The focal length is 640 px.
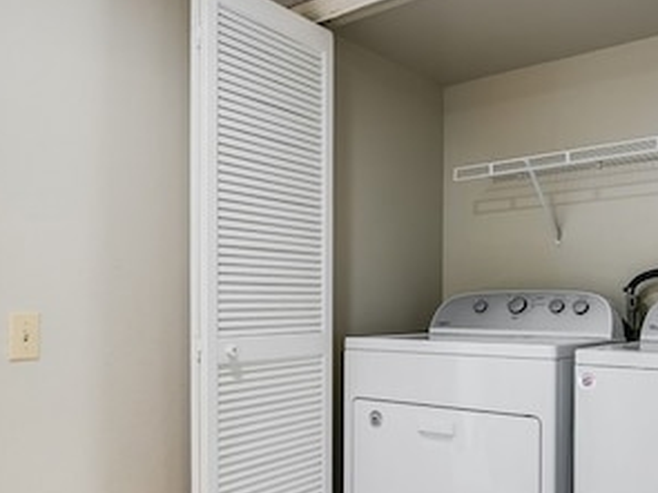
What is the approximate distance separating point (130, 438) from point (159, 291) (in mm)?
428

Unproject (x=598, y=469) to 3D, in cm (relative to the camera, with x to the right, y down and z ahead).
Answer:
(73, 60, 163)

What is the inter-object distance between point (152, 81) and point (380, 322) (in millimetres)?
1266

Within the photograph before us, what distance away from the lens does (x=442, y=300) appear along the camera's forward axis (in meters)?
2.97

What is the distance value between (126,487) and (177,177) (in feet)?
3.00

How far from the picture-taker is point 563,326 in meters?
2.20

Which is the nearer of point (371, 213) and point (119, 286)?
point (119, 286)

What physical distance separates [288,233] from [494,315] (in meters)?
0.87

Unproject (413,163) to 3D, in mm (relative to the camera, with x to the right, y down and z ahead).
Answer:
(384, -355, 2875)

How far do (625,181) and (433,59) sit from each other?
3.05 feet

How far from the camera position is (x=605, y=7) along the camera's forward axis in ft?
7.19

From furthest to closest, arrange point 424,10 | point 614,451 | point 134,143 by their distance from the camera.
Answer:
point 424,10, point 134,143, point 614,451

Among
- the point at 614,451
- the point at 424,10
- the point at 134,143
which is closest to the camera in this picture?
the point at 614,451

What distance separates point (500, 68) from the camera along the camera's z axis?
2.78 meters

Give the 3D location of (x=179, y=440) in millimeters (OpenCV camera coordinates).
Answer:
(-446, 593, 1947)

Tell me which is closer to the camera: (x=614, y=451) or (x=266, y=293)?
(x=614, y=451)

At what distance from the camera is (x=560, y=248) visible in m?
2.60

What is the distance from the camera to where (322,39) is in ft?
7.47

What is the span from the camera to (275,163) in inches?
81.6

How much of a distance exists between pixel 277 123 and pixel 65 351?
3.01 ft

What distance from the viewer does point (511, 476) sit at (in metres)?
1.80

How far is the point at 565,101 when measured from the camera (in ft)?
8.62

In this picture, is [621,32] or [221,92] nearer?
[221,92]
